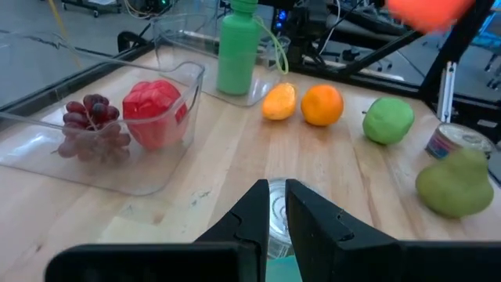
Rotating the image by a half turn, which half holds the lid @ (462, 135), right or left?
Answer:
left
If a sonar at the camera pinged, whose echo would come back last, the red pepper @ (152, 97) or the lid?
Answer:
the lid
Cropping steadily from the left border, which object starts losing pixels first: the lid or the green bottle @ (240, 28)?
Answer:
the green bottle
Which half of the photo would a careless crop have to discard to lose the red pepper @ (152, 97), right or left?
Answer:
left
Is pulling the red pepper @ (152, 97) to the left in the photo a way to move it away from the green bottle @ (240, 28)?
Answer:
yes
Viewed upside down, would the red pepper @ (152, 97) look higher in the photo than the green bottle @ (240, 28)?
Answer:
yes
